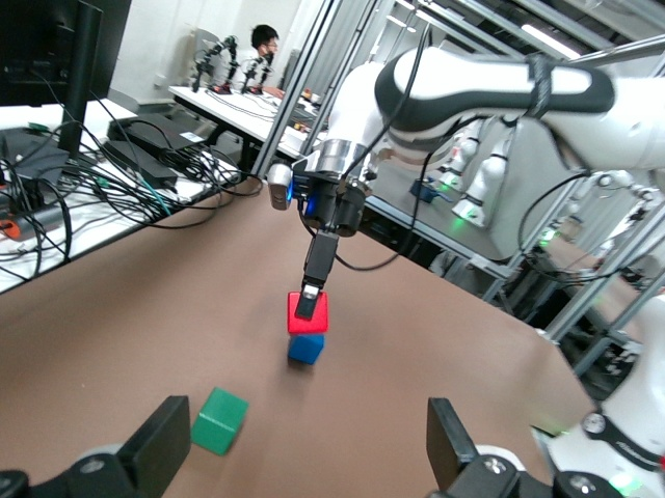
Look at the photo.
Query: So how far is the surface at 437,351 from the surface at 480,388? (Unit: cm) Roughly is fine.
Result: 13 cm
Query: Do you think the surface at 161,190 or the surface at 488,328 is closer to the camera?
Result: The surface at 161,190
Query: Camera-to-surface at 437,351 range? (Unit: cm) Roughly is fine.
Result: 101 cm
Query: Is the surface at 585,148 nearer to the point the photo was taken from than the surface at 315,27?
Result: Yes
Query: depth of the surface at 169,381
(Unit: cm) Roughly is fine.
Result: 57 cm
